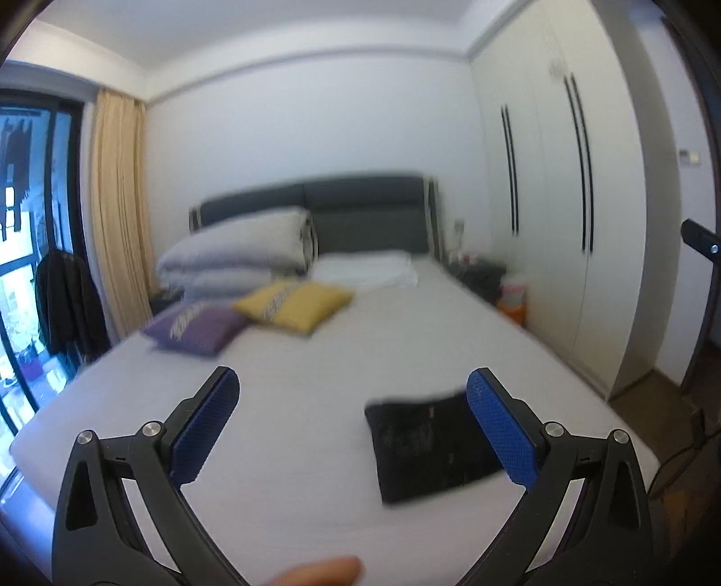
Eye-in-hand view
<question>Compute the norm of the vector from the surface at (394,495) to the folded grey quilt @ (235,257). [cm]</question>
<answer>151.0 centimetres</answer>
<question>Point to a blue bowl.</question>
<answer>There isn't a blue bowl in this view.</answer>
<question>Find a yellow cushion. Give the pixel, then the depth in cm.</question>
<answer>(293,304), 117.9 centimetres</answer>
<question>is the surface at (279,505) more distant from the lens than the white pillow @ (365,268)</question>
<answer>nope</answer>
<question>Does this frame include the purple cushion?</question>
<answer>yep</answer>
